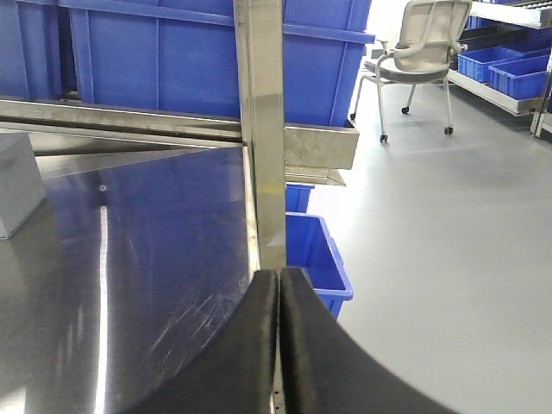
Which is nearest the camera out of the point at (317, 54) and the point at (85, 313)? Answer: point at (85, 313)
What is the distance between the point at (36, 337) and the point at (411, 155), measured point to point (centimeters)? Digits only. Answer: 253.0
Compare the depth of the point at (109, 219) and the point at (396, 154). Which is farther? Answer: point at (396, 154)
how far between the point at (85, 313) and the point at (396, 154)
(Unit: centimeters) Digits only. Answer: 248.1
